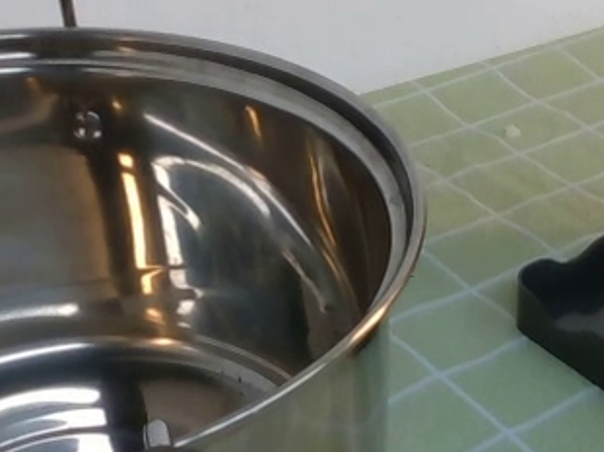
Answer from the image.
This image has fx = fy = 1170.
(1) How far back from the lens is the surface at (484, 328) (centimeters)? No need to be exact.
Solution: 50 cm
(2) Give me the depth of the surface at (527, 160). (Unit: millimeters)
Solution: 625 mm
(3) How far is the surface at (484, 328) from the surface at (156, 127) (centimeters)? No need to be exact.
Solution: 17 cm
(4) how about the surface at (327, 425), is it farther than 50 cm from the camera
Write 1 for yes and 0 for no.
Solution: 0
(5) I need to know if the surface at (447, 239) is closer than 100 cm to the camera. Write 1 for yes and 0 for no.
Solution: 1
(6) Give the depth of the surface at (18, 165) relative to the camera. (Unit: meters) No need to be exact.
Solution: 0.43 m
